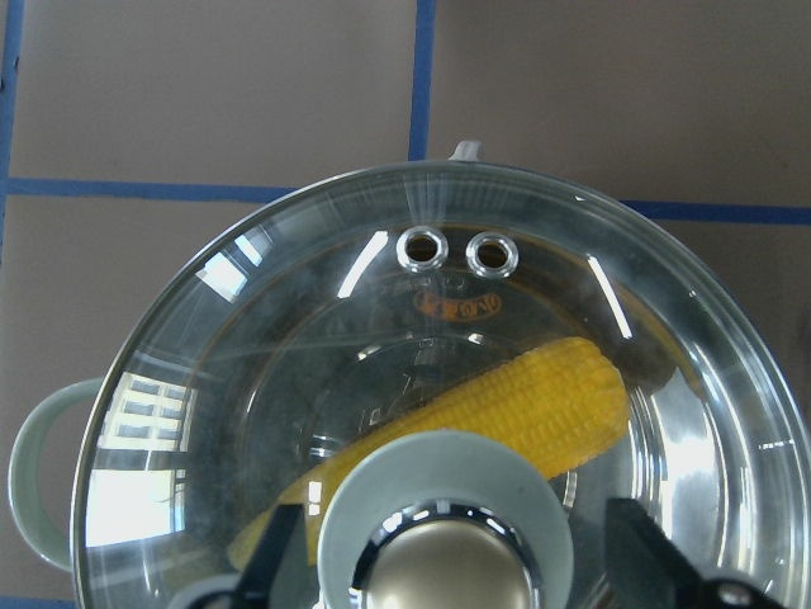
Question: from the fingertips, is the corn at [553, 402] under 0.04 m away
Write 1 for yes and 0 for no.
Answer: 0

